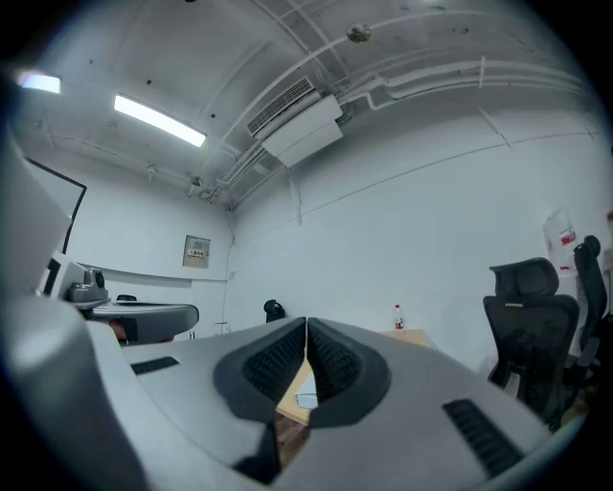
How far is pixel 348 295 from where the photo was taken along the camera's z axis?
133.7cm

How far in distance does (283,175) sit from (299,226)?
1120 mm

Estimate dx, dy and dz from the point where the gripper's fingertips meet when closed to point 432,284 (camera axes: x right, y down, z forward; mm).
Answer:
(1000, 248, 835)

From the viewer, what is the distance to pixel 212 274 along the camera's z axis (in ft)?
7.915

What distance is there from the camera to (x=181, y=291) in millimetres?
1957

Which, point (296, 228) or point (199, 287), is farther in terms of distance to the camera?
point (199, 287)

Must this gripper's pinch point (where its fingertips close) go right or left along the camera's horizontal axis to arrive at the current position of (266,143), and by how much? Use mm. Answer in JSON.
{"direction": "left", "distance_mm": 516}

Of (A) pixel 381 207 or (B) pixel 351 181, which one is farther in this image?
(B) pixel 351 181

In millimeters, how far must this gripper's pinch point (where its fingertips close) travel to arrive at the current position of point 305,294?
1592

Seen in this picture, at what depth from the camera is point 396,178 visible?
4.147ft

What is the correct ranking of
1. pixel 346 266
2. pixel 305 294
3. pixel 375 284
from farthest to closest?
1. pixel 305 294
2. pixel 346 266
3. pixel 375 284

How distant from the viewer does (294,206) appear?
77.70 inches

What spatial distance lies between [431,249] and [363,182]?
0.968 metres

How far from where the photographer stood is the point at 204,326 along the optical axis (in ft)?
6.711

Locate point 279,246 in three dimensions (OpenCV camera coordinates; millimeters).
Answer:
(-422, 1, 2018)

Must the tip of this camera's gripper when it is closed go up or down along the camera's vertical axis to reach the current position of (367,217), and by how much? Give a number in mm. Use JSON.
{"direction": "up", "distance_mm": 350}

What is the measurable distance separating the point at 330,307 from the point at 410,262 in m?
0.867

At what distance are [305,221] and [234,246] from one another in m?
1.812

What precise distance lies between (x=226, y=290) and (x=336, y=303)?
90.96 inches

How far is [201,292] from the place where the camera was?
219.4 centimetres

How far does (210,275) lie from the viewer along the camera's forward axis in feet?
7.796

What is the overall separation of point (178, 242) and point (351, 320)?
2.914 metres

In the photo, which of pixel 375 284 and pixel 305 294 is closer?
pixel 375 284

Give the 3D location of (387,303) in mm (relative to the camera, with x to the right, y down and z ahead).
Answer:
(677, 489, 1119)

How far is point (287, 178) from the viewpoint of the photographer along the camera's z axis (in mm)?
2210

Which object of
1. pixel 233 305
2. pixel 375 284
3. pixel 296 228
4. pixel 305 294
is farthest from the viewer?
pixel 233 305

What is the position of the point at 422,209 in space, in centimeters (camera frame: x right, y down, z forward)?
(101.6, -33.4, 108.1)
